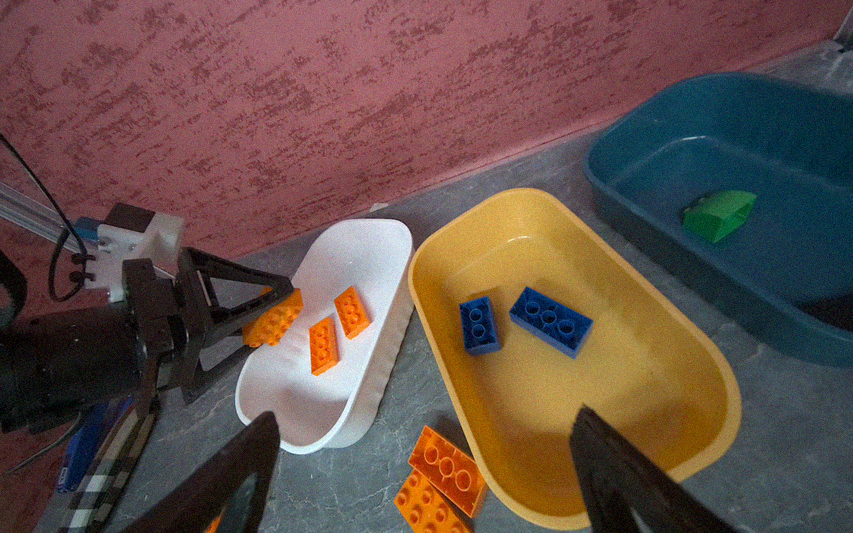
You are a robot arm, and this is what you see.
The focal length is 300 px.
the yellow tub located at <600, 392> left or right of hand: Right.
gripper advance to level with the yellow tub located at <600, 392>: 10.8 cm.
